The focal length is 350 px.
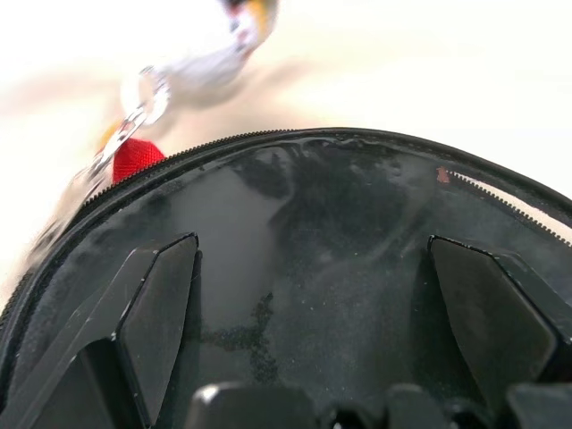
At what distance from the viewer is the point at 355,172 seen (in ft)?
0.42

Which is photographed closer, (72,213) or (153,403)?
(153,403)

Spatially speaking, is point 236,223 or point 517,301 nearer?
point 517,301

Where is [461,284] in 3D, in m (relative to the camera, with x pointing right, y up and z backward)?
(0.044, -0.017, -0.087)

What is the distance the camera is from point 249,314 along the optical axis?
9.5 centimetres

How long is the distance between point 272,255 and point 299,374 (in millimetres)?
36

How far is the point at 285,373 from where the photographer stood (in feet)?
0.28

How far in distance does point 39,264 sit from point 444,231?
0.13 m

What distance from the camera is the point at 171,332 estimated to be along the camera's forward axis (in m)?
0.08

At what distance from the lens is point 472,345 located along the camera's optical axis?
79 millimetres

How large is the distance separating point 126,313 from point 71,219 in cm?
7.5

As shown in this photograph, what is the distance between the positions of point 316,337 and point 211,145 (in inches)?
3.25

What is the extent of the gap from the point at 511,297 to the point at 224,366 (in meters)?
0.07

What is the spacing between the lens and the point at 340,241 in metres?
0.11

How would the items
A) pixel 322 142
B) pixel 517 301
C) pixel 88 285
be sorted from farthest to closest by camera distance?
pixel 322 142
pixel 88 285
pixel 517 301

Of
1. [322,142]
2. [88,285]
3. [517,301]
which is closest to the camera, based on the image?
[517,301]

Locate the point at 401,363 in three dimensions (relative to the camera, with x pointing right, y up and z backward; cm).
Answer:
(2.9, -3.7, -8.8)

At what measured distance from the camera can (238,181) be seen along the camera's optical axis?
0.12 metres

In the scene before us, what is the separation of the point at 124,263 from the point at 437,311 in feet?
0.27

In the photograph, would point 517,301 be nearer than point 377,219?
Yes

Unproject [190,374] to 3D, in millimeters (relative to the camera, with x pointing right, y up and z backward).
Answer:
(-24, -39, -86)

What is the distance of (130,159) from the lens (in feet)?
0.45

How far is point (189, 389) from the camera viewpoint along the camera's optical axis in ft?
0.27
